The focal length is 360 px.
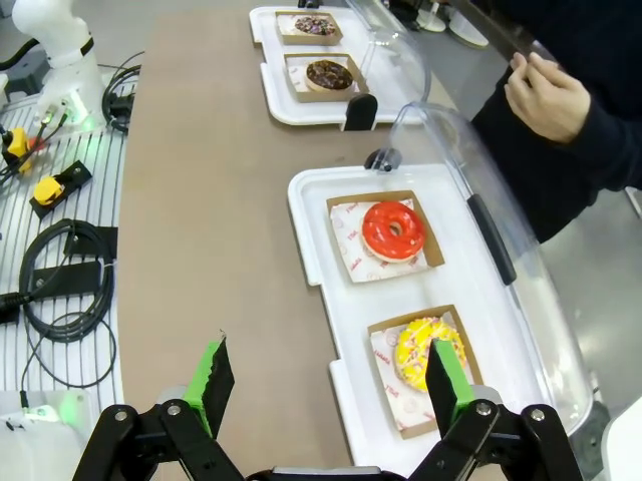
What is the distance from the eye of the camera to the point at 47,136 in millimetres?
644

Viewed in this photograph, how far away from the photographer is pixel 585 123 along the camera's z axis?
31.7 cm

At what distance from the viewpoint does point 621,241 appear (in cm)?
198.5

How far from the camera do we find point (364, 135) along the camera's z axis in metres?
0.623

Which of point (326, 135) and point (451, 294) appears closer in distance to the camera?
point (451, 294)

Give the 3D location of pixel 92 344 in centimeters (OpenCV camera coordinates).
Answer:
(-38.3, 15.9, 51.2)

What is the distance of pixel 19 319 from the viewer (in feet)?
1.612

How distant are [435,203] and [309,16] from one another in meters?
0.564

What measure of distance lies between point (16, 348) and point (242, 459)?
476 mm

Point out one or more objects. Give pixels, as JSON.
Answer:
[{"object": "yellow donut", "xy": [423, 352]}]

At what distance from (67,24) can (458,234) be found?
85.7 centimetres

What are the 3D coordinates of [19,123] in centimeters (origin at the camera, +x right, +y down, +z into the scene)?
(-81.6, -34.1, 69.4)

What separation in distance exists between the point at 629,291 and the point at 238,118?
256.4 cm

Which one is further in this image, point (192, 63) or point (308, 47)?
point (308, 47)

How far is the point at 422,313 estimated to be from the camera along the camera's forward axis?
0.447 meters

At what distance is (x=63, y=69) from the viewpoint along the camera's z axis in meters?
0.589

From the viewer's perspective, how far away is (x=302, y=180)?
1.705 feet

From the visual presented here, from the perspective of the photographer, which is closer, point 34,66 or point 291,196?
point 291,196
